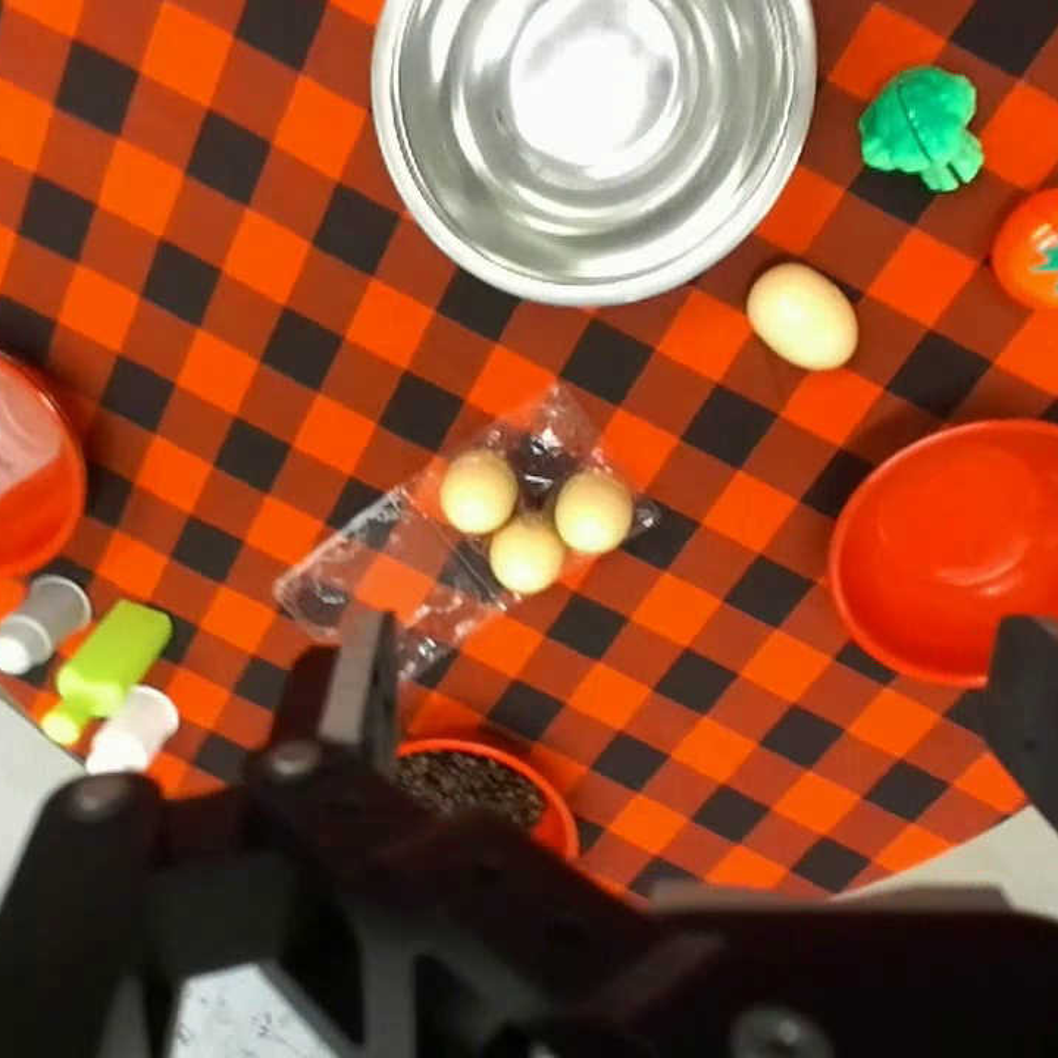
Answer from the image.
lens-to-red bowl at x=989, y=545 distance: 634 mm.
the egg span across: 63 mm.
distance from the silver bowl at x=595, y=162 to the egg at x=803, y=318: 133 mm.
